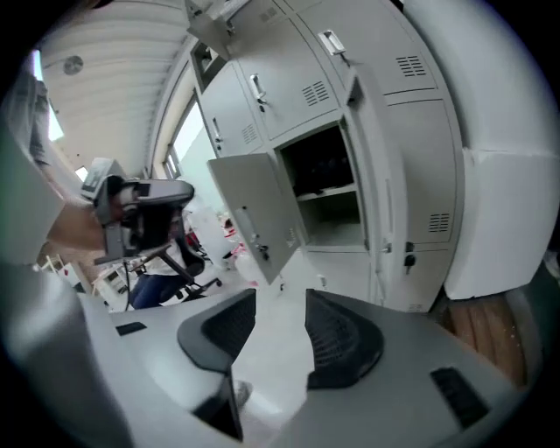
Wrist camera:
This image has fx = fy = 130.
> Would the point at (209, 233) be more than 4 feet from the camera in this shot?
Yes
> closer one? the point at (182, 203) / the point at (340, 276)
point at (182, 203)
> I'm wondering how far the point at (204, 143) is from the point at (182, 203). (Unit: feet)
7.4
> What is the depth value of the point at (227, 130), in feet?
1.7
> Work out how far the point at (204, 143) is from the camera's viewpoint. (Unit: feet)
5.6
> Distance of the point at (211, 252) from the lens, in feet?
5.3
